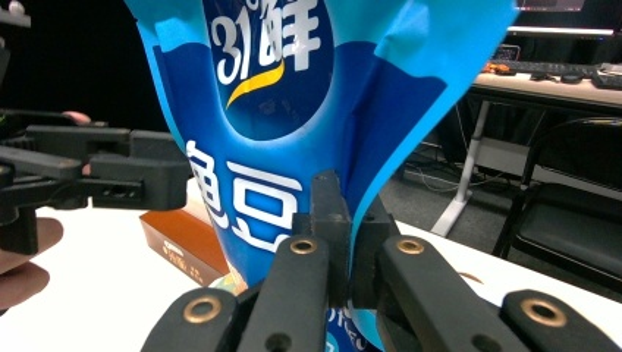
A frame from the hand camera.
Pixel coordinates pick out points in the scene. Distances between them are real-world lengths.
Please determine how far apart the spot at pixel [191, 59] and the spot at pixel [166, 261] are. Tell me briefly. Answer: 36.2 centimetres or so.
Please determine how far apart the spot at pixel [398, 129] and the spot at pixel [166, 41] are. Tell me briefly. Answer: 11.6 centimetres or so.
Please determine how far apart the spot at pixel [399, 113] and the spot at pixel [531, 123] are. Tell me briefly. Answer: 202.9 centimetres or so.
Between the spot at pixel [399, 113] and the spot at pixel [424, 145], how much farther out is the latter? Tell me briefly. Answer: Roughly 209.3 centimetres.
Compared with the spot at pixel [191, 59], is the spot at pixel [531, 123] closer to the camera? (Y/N) Answer: N
How far does the camera sit from the spot at pixel [166, 41]? Tell me briefly. Answer: 14.0 centimetres.
